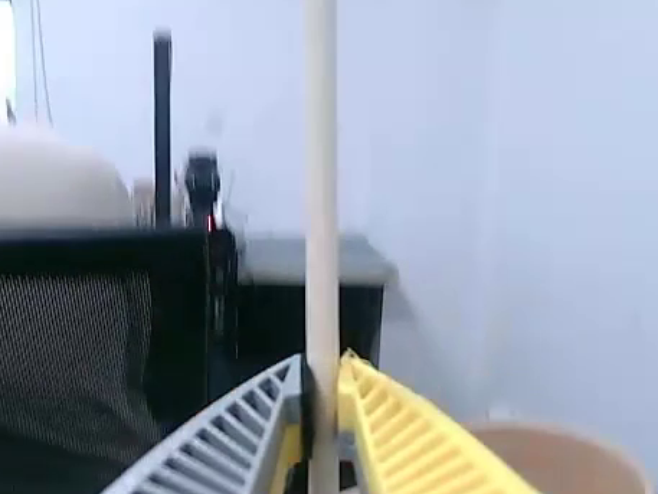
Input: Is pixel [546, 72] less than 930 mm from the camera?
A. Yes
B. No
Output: B. No
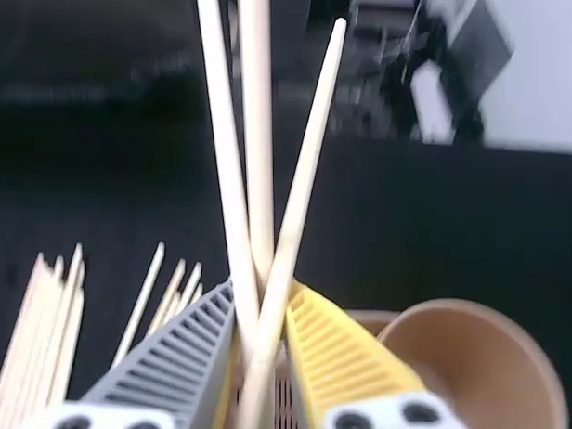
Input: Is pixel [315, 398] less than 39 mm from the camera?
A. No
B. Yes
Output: A. No
